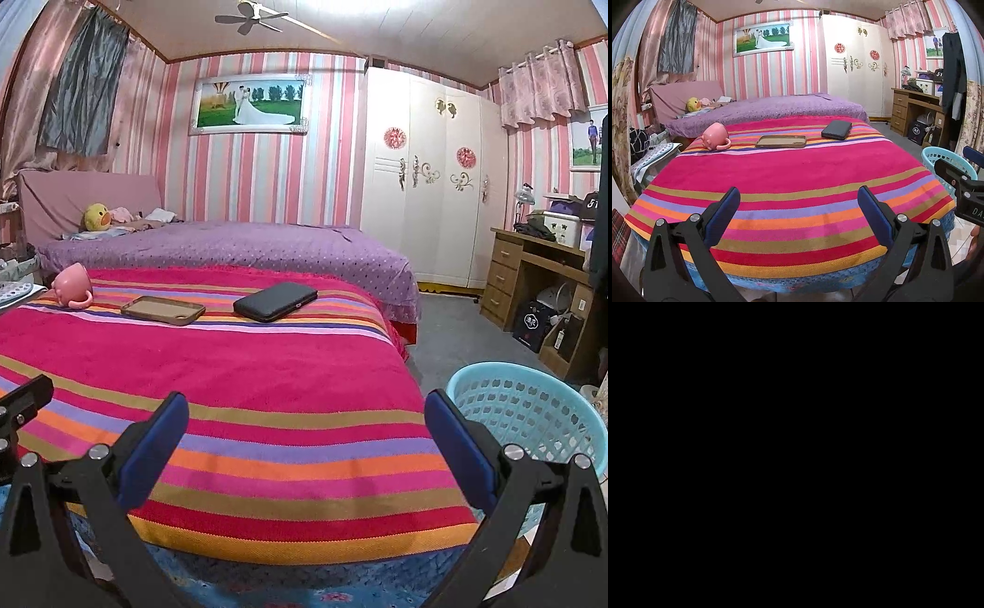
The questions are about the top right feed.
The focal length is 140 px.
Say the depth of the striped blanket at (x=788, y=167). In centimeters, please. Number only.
30.0

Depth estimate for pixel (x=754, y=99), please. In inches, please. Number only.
100.4

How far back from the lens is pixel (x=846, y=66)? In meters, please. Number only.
2.200

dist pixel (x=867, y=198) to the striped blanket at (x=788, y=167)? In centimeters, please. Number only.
21.9

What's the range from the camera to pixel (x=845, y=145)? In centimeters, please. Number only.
38.9

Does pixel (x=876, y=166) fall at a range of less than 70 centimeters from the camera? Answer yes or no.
yes

